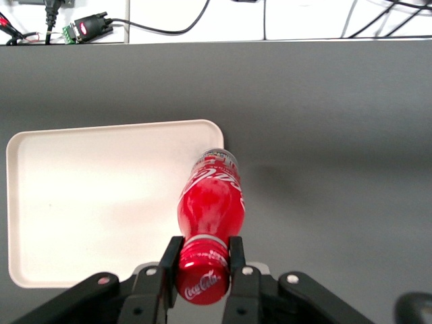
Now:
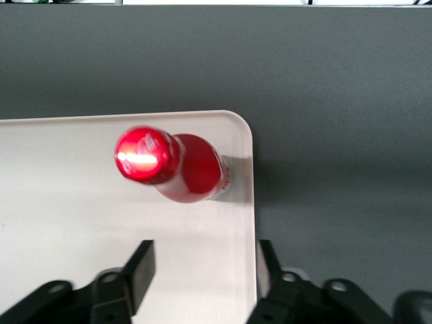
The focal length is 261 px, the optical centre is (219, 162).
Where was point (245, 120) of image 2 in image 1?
[218, 126]
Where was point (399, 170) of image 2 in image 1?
[331, 160]
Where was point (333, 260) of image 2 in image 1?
[283, 226]
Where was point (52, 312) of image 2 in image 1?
on the gripper
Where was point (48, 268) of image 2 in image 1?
[82, 235]
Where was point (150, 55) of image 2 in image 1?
[150, 80]
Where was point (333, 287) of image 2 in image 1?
on the gripper
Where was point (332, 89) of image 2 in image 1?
[282, 102]
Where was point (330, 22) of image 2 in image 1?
[280, 52]
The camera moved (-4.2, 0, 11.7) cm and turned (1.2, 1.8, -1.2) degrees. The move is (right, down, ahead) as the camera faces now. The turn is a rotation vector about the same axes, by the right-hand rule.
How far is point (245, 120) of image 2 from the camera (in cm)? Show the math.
In image 1: (218, 126)
Lens distortion: small
Without the rotation = (218, 126) rotated by (-1.2, -1.8, 1.2) degrees = (211, 131)
Parallax in x = 211 - 245 = -34 px
Pixels from centre = 211 - 219 = -8 px
Depth = (focal length * move right - pixels from centre * move ahead) / parallax = (261 * (-4.2) - (-8) * 11.7) / (-34) = (-1096.2 - (-93.6)) / (-34) = -1002.6 / (-34) = 29.5 cm
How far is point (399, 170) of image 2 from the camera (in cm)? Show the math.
In image 1: (331, 160)
Lens distortion: small
Without the rotation = (331, 160) rotated by (-1.2, -1.8, 1.2) degrees = (321, 168)
Parallax in x = 321 - 399 = -78 px
Pixels from centre = 321 - 219 = 102 px
Depth = (focal length * move right - pixels from centre * move ahead) / parallax = (261 * (-4.2) - 102 * 11.7) / (-78) = (-1096.2 - 1193.4) / (-78) = -2289.6 / (-78) = 29.4 cm
